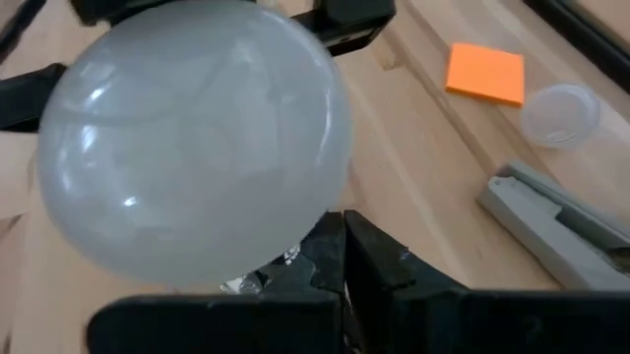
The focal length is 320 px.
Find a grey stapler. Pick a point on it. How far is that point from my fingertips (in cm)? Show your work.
Where the fingertips would meet: at (345, 230), depth: about 10.9 cm
Grey stapler: at (576, 240), depth: about 22.3 cm
Forward = object depth - fingertip depth = 22.3 - 10.9 = 11.4 cm
Right of the fingertips: about 17.3 cm
Down from the fingertips: about 2.6 cm
Straight-line distance = sqrt(forward^2 + right^2 + down^2) = sqrt(11.4^2 + 17.3^2 + 2.6^2) = 20.9 cm
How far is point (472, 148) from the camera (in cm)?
29.5
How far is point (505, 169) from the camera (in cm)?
25.2
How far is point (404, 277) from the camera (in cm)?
6.3
